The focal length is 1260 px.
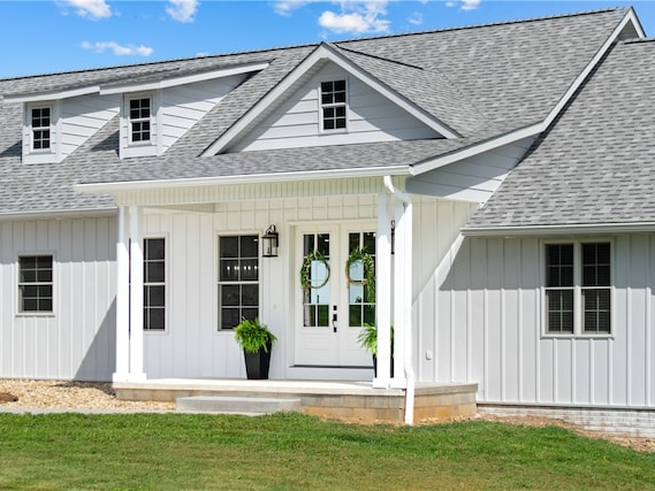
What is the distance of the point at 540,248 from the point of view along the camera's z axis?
59.9 ft

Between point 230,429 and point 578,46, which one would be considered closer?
point 230,429

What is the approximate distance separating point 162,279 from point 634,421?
8.26 metres

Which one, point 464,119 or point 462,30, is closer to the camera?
point 464,119

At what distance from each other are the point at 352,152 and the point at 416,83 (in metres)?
2.21

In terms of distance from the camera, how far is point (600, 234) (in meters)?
17.8

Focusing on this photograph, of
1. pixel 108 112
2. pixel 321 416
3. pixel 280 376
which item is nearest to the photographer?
pixel 321 416

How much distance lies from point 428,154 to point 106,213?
21.4ft

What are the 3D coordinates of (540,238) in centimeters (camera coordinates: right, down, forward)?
(310, -10, 1827)

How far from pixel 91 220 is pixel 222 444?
8742 mm

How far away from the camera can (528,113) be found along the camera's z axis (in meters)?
19.7

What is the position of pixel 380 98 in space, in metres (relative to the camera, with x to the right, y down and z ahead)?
(0.81, -2.25, 19.17)

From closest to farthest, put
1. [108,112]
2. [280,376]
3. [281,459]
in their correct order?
[281,459]
[280,376]
[108,112]

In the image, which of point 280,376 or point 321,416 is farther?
point 280,376

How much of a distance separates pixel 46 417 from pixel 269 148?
595cm

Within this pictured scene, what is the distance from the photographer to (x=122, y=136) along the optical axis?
22.9 meters

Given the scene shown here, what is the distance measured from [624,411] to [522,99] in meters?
5.44

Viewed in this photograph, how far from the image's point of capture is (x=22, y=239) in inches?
889

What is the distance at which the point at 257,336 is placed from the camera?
1989 centimetres

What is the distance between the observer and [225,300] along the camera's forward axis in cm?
2085

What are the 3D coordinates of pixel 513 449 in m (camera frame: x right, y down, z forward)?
(2.20, 2.40, 14.82)

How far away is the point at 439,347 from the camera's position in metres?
18.8

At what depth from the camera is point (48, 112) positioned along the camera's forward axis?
2407cm
